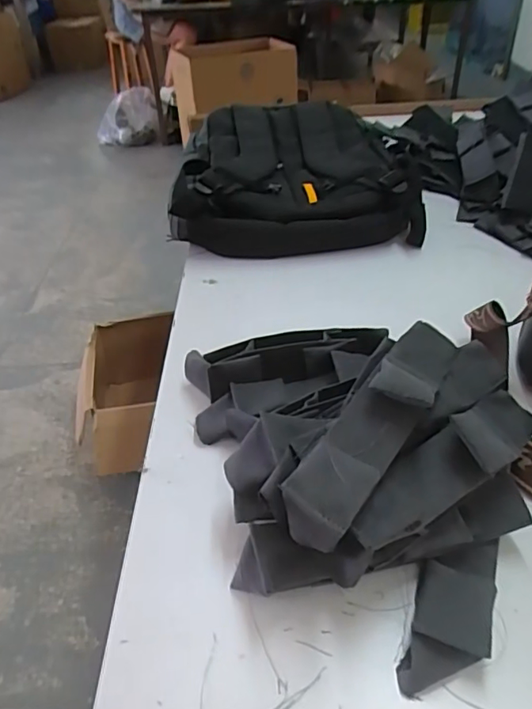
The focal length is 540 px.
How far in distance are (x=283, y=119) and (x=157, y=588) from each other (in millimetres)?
907

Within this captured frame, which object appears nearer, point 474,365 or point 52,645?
point 474,365

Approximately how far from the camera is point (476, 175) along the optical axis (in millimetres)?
853

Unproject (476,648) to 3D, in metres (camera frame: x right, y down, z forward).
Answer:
(0.125, 0.175, 0.318)

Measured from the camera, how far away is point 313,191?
2.479 feet

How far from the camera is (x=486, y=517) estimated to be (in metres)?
0.377

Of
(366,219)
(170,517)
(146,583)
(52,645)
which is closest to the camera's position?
(146,583)

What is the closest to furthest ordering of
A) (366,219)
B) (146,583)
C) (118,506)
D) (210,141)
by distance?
(146,583), (366,219), (210,141), (118,506)

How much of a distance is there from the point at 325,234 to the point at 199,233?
17.5cm

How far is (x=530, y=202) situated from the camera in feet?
2.572

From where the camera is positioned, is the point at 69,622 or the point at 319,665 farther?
the point at 69,622

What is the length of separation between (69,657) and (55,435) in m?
0.696

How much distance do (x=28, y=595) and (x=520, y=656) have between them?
1.171 metres

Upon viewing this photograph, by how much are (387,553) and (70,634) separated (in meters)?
1.022

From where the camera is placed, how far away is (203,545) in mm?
398

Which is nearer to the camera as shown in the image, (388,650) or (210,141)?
(388,650)

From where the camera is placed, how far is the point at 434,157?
946mm

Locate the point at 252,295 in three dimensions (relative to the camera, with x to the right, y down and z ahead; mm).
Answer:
(-18, -77, 702)

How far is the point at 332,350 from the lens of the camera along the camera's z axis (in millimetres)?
508

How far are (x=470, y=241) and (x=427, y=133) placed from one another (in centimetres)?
34.0

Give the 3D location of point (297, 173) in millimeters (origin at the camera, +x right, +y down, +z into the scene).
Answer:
(50, -289, 856)

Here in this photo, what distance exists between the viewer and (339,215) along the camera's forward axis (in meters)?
0.735

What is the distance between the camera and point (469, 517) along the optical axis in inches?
14.84
